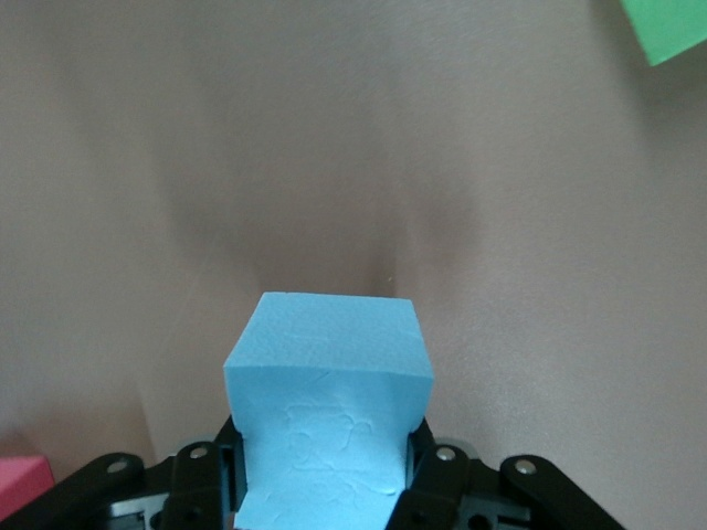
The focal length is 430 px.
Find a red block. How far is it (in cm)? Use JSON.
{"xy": [25, 475], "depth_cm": 24.4}
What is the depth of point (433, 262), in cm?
19.7
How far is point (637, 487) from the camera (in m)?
0.204
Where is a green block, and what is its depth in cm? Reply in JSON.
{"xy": [668, 27], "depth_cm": 14.8}
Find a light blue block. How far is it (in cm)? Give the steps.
Position in the image: (327, 372)
Edge pixels: (231, 411), (424, 411)
Span in the image = 424 - 231 = 193 px
True span ≈ 5.6 cm
Distance from the camera = focal length · true span / span in the image = 430 · 5.6 / 193 = 12.5 cm
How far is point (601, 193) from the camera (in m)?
0.181
